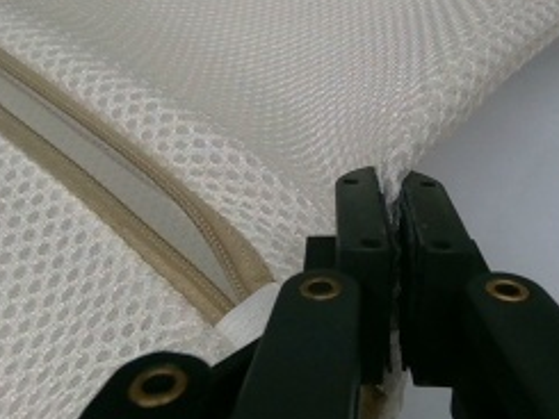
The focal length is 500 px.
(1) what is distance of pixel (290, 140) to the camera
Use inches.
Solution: 6.5 inches
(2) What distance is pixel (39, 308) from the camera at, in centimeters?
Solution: 13.0 centimeters
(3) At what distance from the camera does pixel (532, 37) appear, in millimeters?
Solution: 135 millimeters
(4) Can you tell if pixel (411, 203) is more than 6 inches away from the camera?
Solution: No
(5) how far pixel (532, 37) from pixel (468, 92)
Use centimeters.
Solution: 3.5 centimeters
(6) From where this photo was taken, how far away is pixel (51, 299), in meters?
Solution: 0.131 meters
